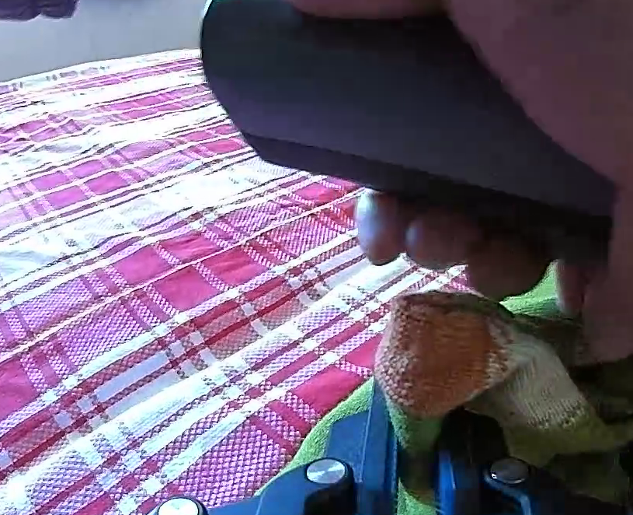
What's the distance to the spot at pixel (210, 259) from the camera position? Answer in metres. Around 0.293 m.
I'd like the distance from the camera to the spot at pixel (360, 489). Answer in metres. 0.079 m.
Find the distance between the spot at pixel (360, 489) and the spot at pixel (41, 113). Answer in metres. The distance is about 0.589 m.
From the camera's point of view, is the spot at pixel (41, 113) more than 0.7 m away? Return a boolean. False
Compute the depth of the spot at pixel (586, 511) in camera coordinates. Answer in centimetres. It's 6.1 cm away.
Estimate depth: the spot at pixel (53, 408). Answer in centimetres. 18.5 cm.
